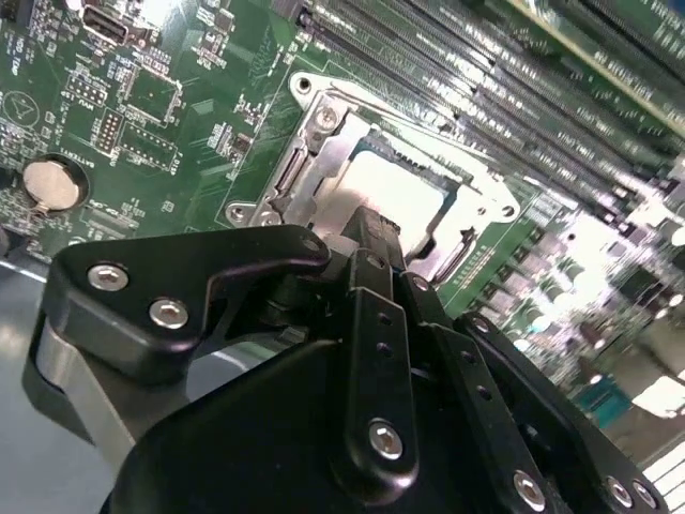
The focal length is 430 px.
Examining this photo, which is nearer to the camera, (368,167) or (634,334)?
(368,167)

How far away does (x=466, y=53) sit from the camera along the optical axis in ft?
0.478

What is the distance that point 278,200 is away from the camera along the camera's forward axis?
0.166 meters

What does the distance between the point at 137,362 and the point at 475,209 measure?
138mm

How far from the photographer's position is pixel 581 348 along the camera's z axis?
8.22 inches

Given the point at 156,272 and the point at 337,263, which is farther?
the point at 337,263

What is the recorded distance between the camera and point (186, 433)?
5.9 cm

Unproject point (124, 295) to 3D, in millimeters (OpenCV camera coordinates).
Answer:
(-37, 7, 71)

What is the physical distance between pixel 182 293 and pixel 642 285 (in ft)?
0.637

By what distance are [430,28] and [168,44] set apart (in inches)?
3.54

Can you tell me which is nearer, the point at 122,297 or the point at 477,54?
the point at 122,297

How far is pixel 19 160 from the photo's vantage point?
163 millimetres

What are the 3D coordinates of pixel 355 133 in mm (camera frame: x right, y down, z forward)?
(5, -44, 153)

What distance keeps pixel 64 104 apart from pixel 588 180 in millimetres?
202

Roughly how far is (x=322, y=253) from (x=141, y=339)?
2.28 inches

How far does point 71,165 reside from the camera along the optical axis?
0.161 m

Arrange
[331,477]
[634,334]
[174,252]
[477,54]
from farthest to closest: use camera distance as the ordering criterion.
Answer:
1. [634,334]
2. [477,54]
3. [174,252]
4. [331,477]

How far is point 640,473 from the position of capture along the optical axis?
0.291ft

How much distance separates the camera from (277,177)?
16.1 cm

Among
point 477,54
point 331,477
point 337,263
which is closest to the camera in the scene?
point 331,477

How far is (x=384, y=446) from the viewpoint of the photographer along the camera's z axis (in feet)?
0.209

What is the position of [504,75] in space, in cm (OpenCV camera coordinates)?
(5.8, -6.3, 14.9)

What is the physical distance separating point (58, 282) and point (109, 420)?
2.4 cm
